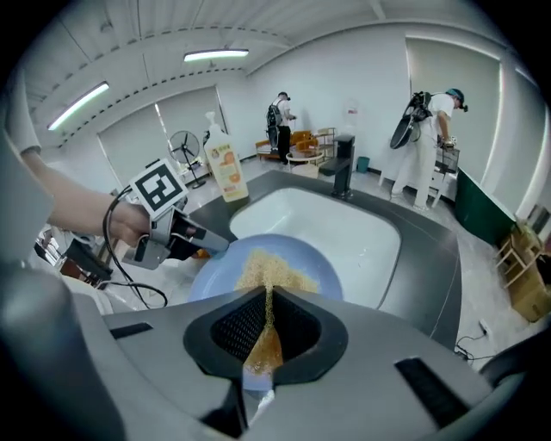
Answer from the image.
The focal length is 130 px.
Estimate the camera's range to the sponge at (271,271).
The camera is 11.6cm from the sponge at (271,271).
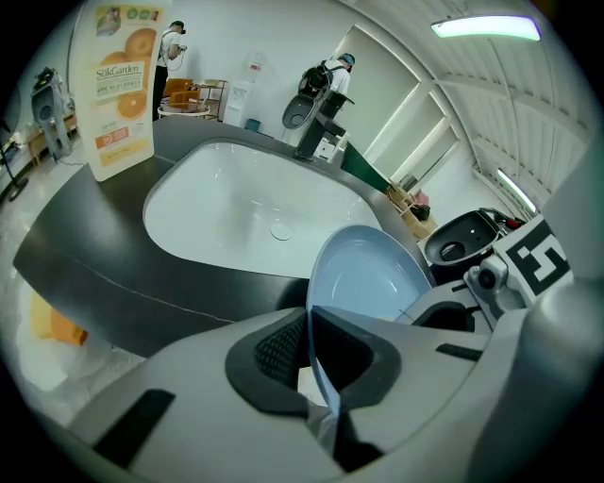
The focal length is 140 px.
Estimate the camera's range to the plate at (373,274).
The camera is 18.0cm from the plate at (373,274).
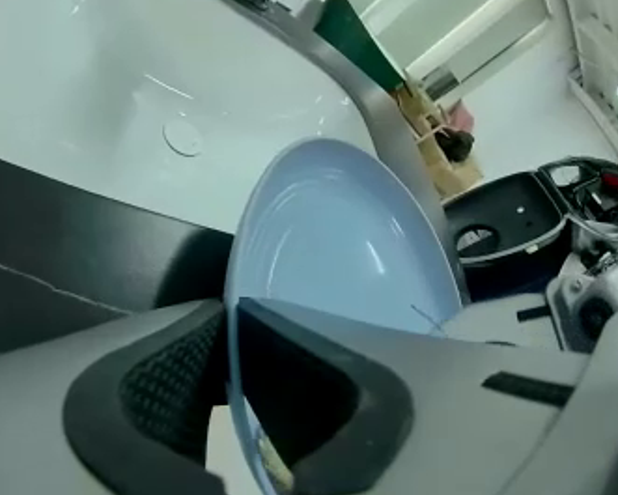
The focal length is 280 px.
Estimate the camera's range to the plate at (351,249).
The camera is 20.4cm from the plate at (351,249).
